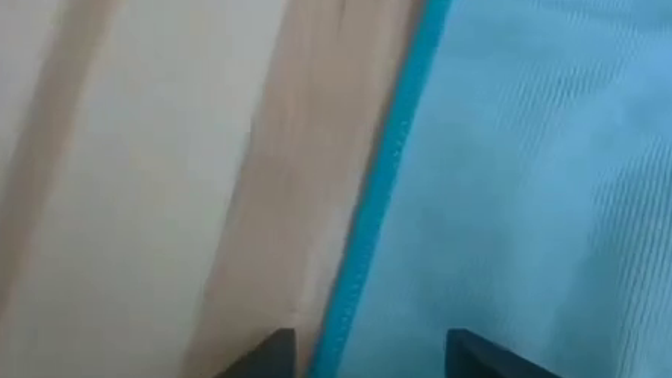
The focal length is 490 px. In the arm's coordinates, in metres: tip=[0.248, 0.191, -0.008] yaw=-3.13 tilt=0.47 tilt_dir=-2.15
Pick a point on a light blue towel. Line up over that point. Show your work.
Light blue towel: at (587, 185)
Going straight down, the gripper lands at: (360, 341)
Error right in the picture ≈ 0.064 m
Error up in the picture ≈ 0.040 m
Picture right, in the arm's axes = (cos(yaw), sin(yaw)) = (cos(-3.13), sin(-3.13)) = (-1.000, -0.012)
Picture up, in the arm's axes = (-sin(yaw), cos(yaw)) = (0.012, -1.000)
Move = error right × picture right + error up × picture up = 0.064 × (-1.000, -0.012) + 0.040 × (0.012, -1.000) = (-0.064, -0.041) m
Target = tip + move = (0.248, 0.191) + (-0.064, -0.041) = (0.184, 0.150) m
Distance to move = √((-0.064)² + (-0.041)²) = 0.076 m
Lined up already (within 0.02 m)? 0.076 ≥ 0.02, so no
